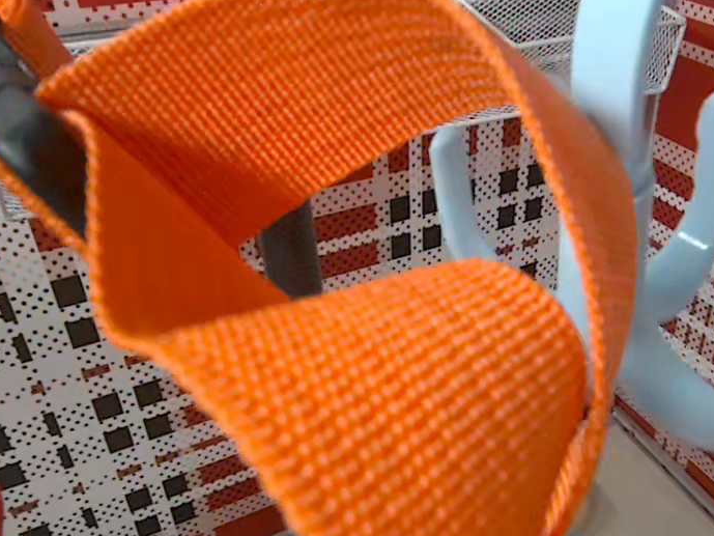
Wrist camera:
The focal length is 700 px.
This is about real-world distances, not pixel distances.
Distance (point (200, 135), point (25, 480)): 21.6 inches
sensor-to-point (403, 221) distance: 23.8 inches
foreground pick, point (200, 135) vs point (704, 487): Point (200, 135)
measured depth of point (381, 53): 3.9 inches
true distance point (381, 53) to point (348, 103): 0.4 inches
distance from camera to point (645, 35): 3.6 inches
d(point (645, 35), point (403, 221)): 20.3 inches
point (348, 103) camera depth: 4.2 inches
